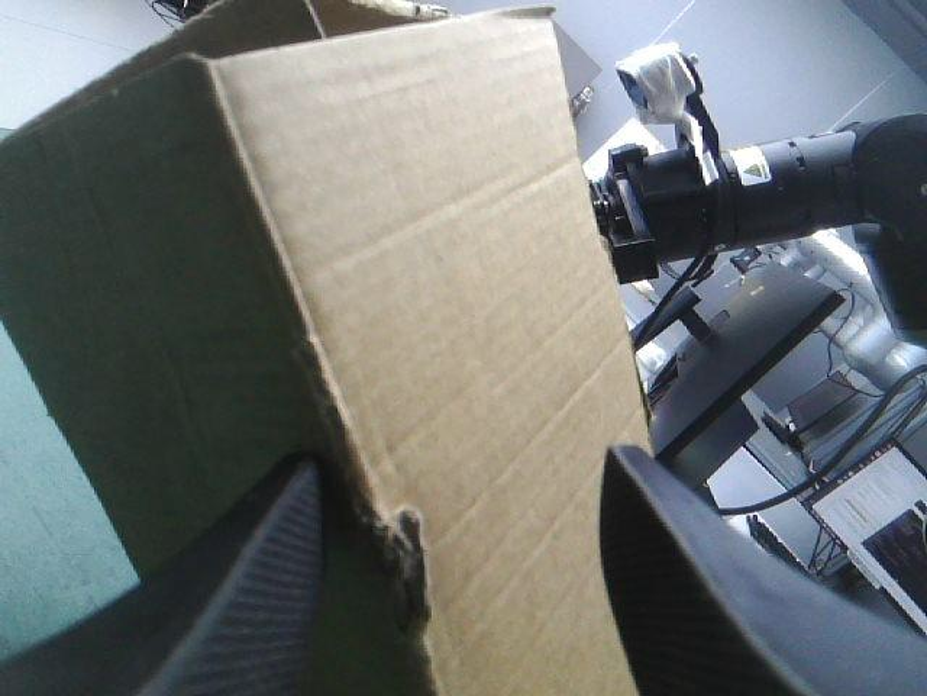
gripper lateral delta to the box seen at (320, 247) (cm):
2.3 to the left
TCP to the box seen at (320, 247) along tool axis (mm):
7
